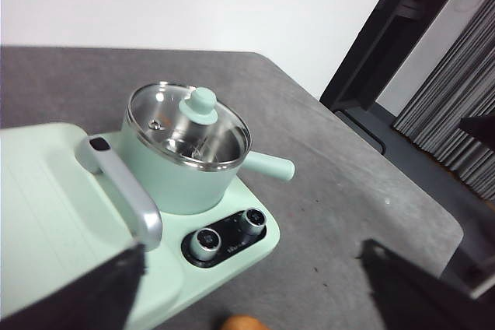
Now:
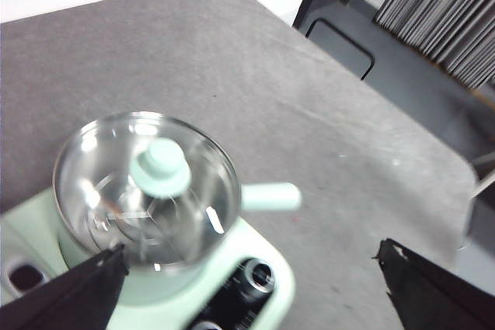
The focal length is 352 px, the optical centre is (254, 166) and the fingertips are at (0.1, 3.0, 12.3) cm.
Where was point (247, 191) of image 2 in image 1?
[252, 153]
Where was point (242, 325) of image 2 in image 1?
[235, 248]
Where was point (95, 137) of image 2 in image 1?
[161, 92]
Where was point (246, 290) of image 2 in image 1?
[241, 228]
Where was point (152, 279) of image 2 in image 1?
[178, 170]
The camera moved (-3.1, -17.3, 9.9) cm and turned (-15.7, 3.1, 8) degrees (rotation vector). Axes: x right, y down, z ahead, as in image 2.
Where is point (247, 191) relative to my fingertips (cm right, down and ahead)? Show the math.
Match in image 1: (252, 153)
Lens distortion: small
With the camera's turn undone = (252, 153) rotated by (15.7, -3.1, -8) degrees = (223, 55)
Disparity in y = 55 − 191 = -136 px
Pixels from centre = 55 − 166 = -111 px
Depth = (focal length × move down − pixels from centre × move ahead) / disparity = (352 × (-17.3) − (-111) × 9.9) / (-136) = (-6089.6 − (-1098.9)) / (-136) = -4990.7 / (-136) = 36.7 cm
Right of the camera = (x − centre x) × depth / focal length = (247 − 254) × 36.7 / 352 = -0.7 cm
Down from the camera = (y − centre y) × depth / focal length = (191 − 166) × 36.7 / 352 = 2.6 cm
From the fingertips = (right, down, depth) − fingertips = (-0.7, 2.6, 36.7) − (0.1, 3.0, 12.3) = (-0.8, -0.4, 24.4) cm
If I closed now, would that point be between the fingertips? no
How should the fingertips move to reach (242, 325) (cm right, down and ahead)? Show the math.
Match in image 1: (235, 248)
Lens distortion: small
With the camera's turn undone = (235, 248) rotated by (15.7, -3.1, -8) degrees = (221, 154)
Disparity in y = 154 − 325 = -171 px
Pixels from centre = 154 − 166 = -12 px
Depth = (focal length × move down − pixels from centre × move ahead) / disparity = (352 × (-17.3) − (-12) × 9.9) / (-171) = (-6089.6 − (-118.8)) / (-171) = -5970.8 / (-171) = 34.9 cm
Right of the camera ≈ -1.1 cm
Down from the camera ≈ 15.6 cm
From the fingertips = (right, down, depth) − fingertips = (-1.1, 15.6, 34.9) − (0.1, 3.0, 12.3) = (-1.2, 12.6, 22.6) cm
If I closed now, would that point be between the fingertips? no
